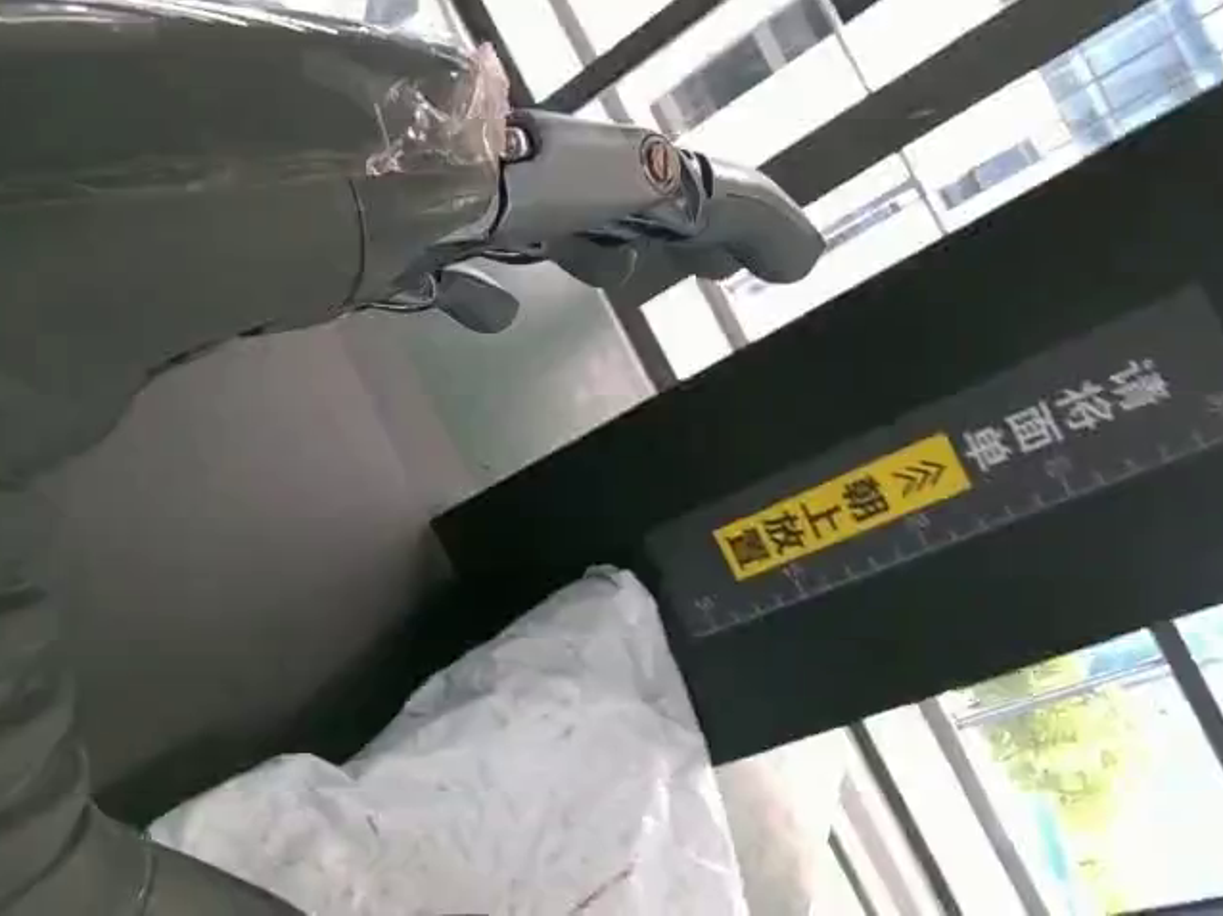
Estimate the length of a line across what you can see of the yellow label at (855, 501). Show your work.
True size ≈ 9.0 cm
Edge pixels: (722, 555), (957, 460)
Apparent size = sqrt((957 - 722)^2 + (555 - 460)^2) = 253 px
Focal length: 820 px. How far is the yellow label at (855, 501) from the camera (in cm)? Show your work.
Depth = focal length * true size / apparent size = 820 * 9.0 / 253 = 29.2 cm
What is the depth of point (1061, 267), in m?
0.25
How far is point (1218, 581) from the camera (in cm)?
25.1
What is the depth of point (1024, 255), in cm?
25.6
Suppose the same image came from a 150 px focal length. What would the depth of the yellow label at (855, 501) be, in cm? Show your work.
Depth = focal length * true size / apparent size = 150 * 9.0 / 253 = 5.3 cm
